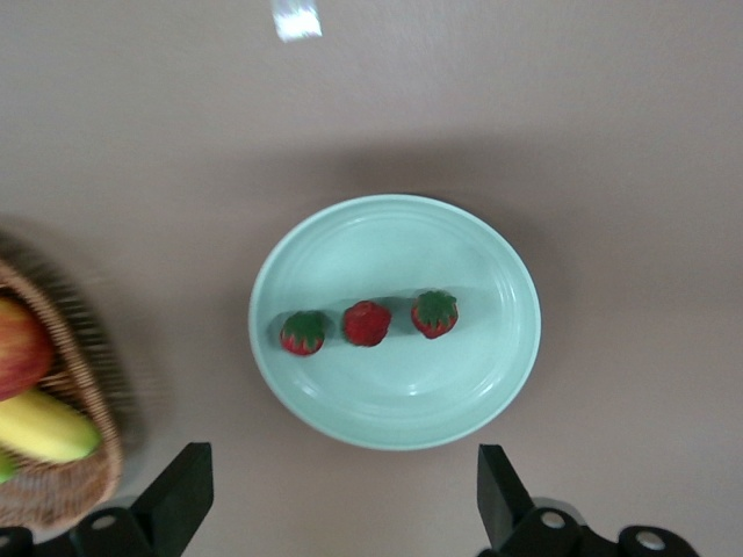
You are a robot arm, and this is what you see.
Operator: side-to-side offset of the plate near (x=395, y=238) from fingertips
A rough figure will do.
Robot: The lateral shift required before the jaws line up with the plate is 0.02 m to the right.
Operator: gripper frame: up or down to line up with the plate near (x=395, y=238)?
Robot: To aim directly at the plate near (x=395, y=238), the end effector must shift, in its own frame, up.
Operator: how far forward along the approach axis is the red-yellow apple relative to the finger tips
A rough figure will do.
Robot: Ignoring sideways offset, the red-yellow apple is ahead of the fingertips along the gripper's axis by 0.14 m.
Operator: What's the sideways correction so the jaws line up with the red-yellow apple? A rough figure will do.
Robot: The lateral move that lines the hand up with the red-yellow apple is 0.23 m to the left.
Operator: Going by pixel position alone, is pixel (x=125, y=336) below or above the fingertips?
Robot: Pixel (x=125, y=336) appears above the fingertips in the picture.
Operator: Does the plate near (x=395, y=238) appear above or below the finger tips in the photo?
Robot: In the photo, the plate near (x=395, y=238) is above the finger tips.
